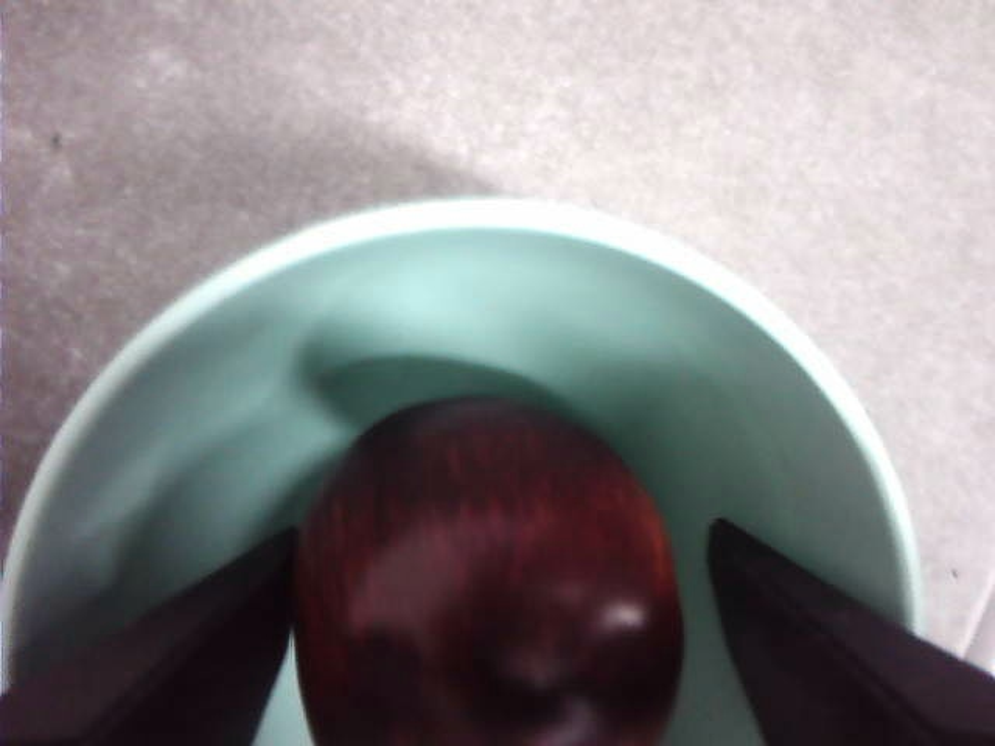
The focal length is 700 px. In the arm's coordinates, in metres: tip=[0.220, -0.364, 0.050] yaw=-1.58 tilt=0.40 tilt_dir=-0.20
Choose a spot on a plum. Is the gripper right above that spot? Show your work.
Plum: at (490, 577)
Where the gripper would land: (514, 543)
Gap right in the picture ≈ -0.006 m
Gap up in the picture ≈ 0.003 m
Picture right, in the arm's axes = (cos(yaw), sin(yaw)) = (cos(-1.58), sin(-1.58)) = (-0.009, -1.000)
Picture up, in the arm's axes = (-sin(yaw), cos(yaw)) = (1.000, -0.009)
Move = gap right × picture right + gap up × picture up = -0.006 × (-0.009, -1.000) + 0.003 × (1.000, -0.009) = (0.003, 0.006) m
Target = tip + move = (0.220, -0.364) + (0.003, 0.006) = (0.223, -0.358) m
Length of the move = √(0.003² + 0.006²) = 0.007 m
Lined up (within 0.02 m)? 0.007 < 0.02, so yes
